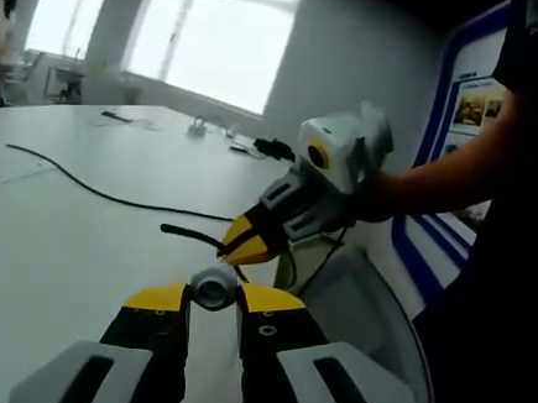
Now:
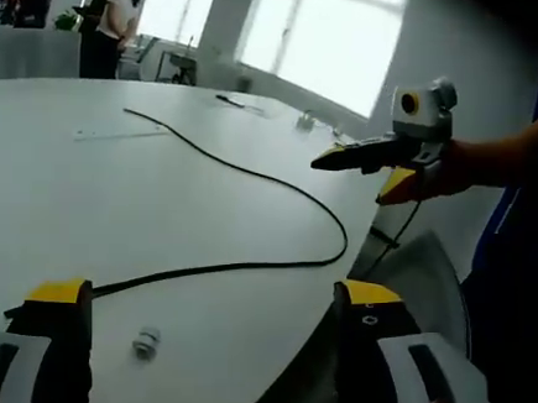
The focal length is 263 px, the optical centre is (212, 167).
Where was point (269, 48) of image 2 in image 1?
[156, 55]
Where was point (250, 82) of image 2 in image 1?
[138, 91]
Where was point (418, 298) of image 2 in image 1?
[355, 320]
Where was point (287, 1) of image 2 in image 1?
[176, 6]
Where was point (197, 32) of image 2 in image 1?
[84, 43]
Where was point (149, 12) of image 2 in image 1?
[37, 26]
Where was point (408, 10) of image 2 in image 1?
[302, 7]
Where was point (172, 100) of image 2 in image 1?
[57, 126]
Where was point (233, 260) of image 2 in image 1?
hidden
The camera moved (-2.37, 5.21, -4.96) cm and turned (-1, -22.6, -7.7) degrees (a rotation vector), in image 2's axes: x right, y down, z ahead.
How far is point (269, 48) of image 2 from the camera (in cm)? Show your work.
Same point in image 1: (156, 55)
Lens distortion: too large to triangulate
Estimated depth ≈ 280.5 cm
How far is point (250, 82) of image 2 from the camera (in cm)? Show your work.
Same point in image 1: (138, 91)
Lens distortion: small
Corrected for the turn = (138, 91) rotated by (1, 22.6, 7.7) degrees = (254, 86)
Disparity in x = 254 - 250 = 4 px, too small to triangulate
Estimated depth ≈ 299.3 cm
